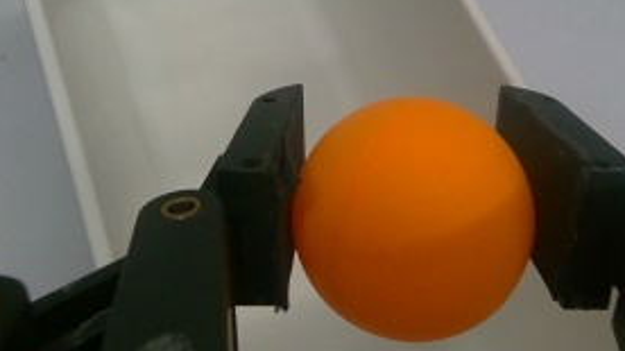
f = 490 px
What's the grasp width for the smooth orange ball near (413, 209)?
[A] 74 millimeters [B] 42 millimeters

[B]

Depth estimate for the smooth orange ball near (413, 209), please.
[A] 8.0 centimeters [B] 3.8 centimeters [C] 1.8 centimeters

[A]

